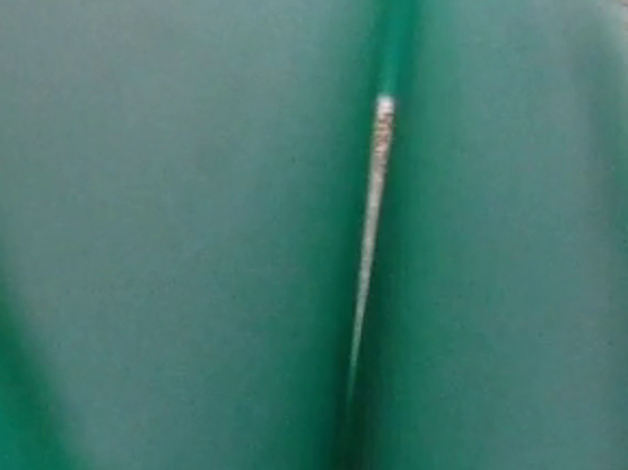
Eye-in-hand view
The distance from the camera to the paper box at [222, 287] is 19.7 cm.
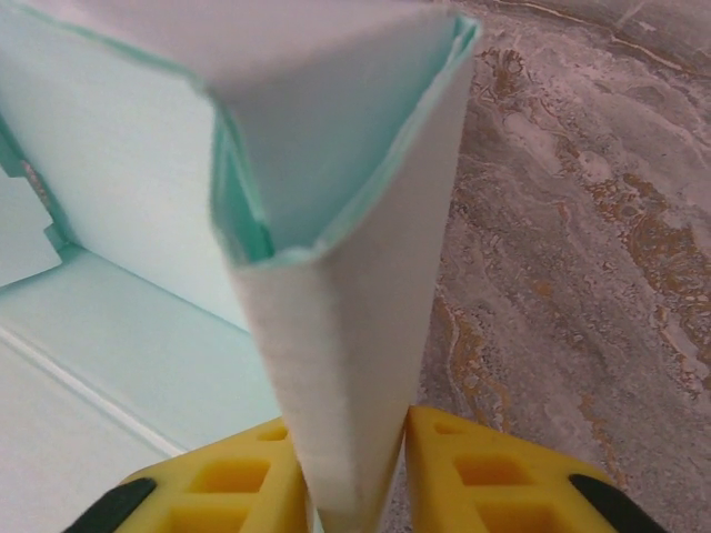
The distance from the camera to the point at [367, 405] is 6.4 cm.
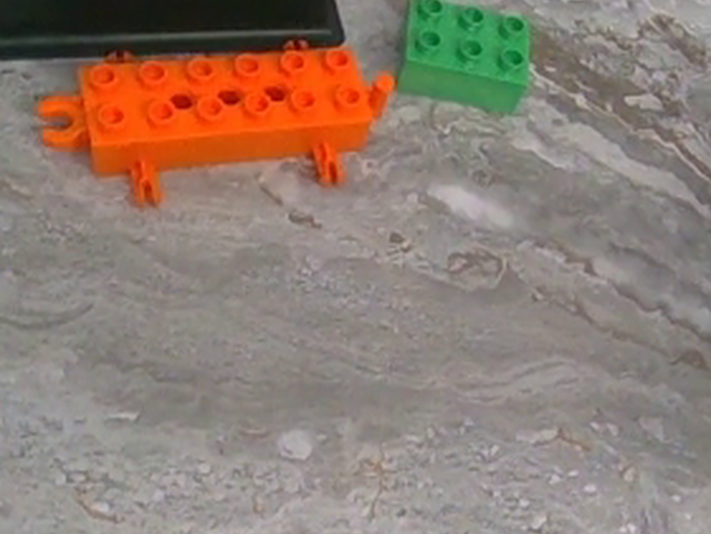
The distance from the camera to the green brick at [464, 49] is 38.0 cm.
